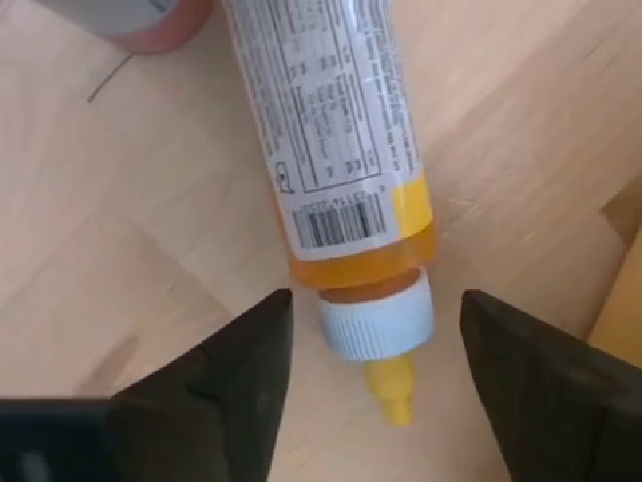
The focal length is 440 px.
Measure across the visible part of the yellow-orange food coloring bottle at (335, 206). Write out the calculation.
Physical size: about 3.2 cm
Endpoints: (283, 219), (427, 186)
Size in pixels = sqrt((427 - 283)^2 + (219 - 186)^2) = 148 px
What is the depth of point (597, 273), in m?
0.129
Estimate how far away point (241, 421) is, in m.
0.080
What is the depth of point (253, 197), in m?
0.117
